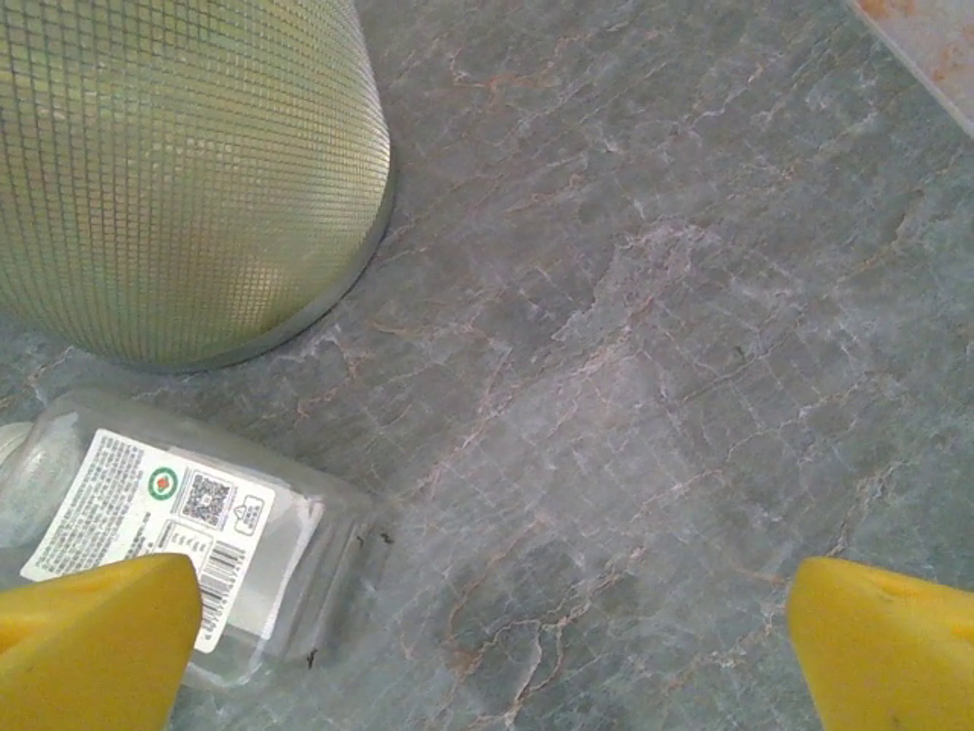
**How far in the gripper's pointing direction does the square white-labelled bottle near 174,526 lie beyond the fingertips?
A. 10.7 cm
B. 23.2 cm**
A

**side-to-side offset of the square white-labelled bottle near 174,526 from fingertips
A. left by 12.3 cm
B. right by 12.3 cm**
A

